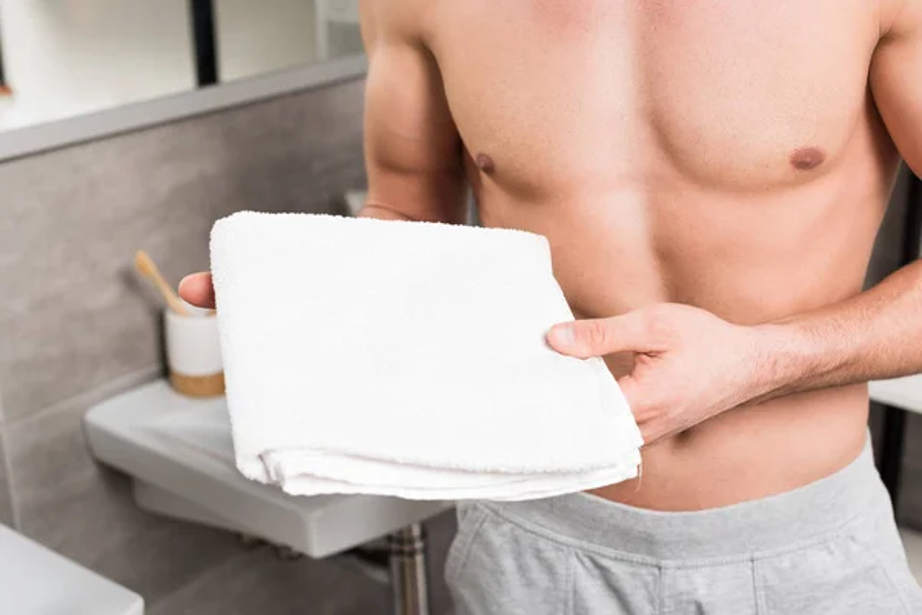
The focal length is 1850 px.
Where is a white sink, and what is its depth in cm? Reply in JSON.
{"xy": [211, 477], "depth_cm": 192.5}
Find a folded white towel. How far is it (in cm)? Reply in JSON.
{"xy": [407, 363], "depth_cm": 121.4}
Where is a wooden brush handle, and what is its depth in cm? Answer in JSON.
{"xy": [159, 282], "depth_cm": 202.5}
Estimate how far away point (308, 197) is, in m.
2.228
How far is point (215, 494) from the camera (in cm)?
193.4
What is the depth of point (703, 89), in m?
1.381
